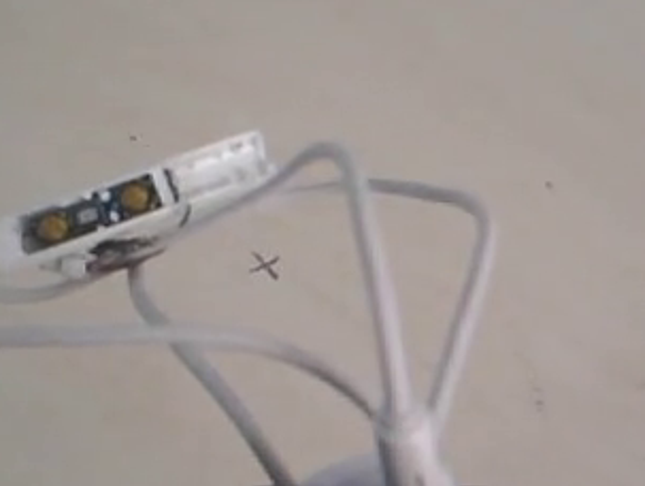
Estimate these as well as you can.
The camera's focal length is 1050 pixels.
How far away does the surface at [539, 444] sit from the point where this was shot?
=> 26.1 cm
How far is the surface at [77, 357] from me, looking through this camera?
=> 27.0 cm
depth of the surface at [594, 56]
=> 31.6 cm
How far into the scene is the surface at [126, 56], counting from the camera?
=> 31.3 cm
What's the spatial distance between the surface at [405, 278] and the surface at [471, 5]?
=> 9.6 cm
The surface at [405, 278] — depth?
=> 28.1 cm
Kindly provide the distance between the surface at [539, 444] and the surface at [126, 56].
=> 16.2 cm
